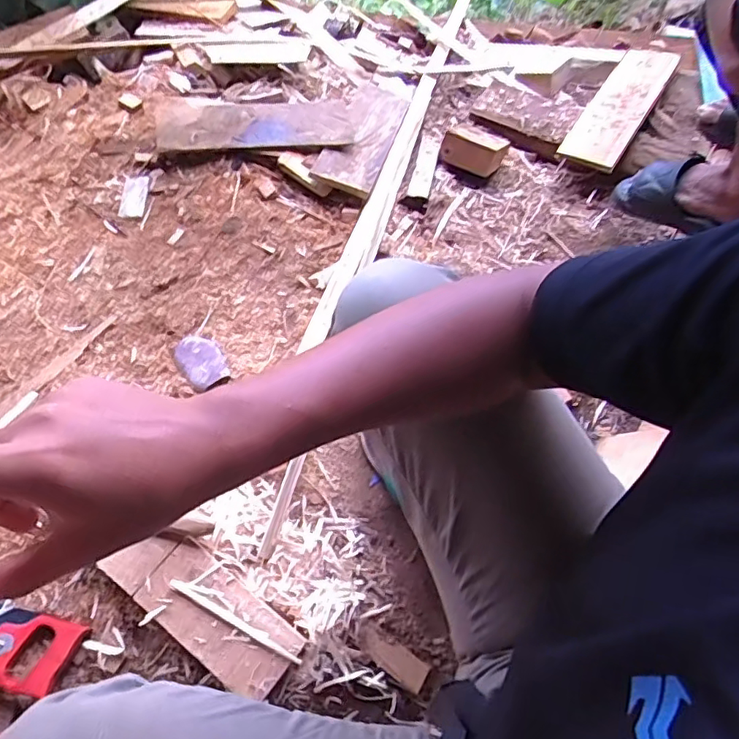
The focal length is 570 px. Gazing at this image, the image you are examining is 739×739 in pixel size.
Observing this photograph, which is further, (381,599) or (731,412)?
(381,599)

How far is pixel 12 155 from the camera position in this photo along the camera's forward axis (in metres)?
1.115

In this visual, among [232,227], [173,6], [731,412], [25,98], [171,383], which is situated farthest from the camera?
[173,6]

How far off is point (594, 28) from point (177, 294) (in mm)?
1164

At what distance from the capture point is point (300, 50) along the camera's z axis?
4.104ft

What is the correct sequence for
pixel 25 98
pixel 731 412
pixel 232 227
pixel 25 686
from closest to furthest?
pixel 731 412, pixel 25 686, pixel 232 227, pixel 25 98

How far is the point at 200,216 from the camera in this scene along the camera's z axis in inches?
40.79

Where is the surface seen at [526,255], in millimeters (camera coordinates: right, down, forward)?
(287, -208, 1039)

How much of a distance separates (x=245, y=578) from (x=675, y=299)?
2.069ft

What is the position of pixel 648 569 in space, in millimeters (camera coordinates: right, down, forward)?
(132, 95, 268)

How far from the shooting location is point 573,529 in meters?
0.465

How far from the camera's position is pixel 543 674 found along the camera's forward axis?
0.332m

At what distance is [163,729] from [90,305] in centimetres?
77.0

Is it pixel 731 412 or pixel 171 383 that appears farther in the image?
pixel 171 383

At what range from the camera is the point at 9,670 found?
2.282 feet

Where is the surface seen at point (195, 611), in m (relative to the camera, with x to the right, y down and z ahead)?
(-0.218, 0.302, 0.709)

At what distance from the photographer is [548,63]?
1302mm

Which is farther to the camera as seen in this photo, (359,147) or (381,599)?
(359,147)

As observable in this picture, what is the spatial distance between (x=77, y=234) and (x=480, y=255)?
73.1 cm

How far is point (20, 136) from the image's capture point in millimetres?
1126

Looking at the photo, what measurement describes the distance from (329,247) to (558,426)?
25.28 inches

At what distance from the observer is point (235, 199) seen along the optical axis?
105.2cm

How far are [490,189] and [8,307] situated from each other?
0.899m
